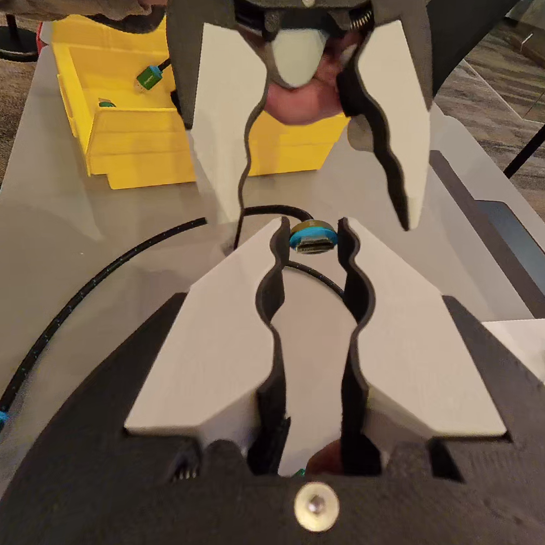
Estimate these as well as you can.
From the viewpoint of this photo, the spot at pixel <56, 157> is 0.407 metres away.
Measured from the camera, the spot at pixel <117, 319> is 0.318 metres away.
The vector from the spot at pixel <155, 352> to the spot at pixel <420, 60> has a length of 0.160 metres.
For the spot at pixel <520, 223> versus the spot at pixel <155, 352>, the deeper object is the spot at pixel <520, 223>.
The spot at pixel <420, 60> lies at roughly 0.151 metres from the camera.
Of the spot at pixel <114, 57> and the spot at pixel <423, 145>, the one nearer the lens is the spot at pixel <423, 145>.
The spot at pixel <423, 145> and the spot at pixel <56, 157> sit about 0.388 metres from each other.
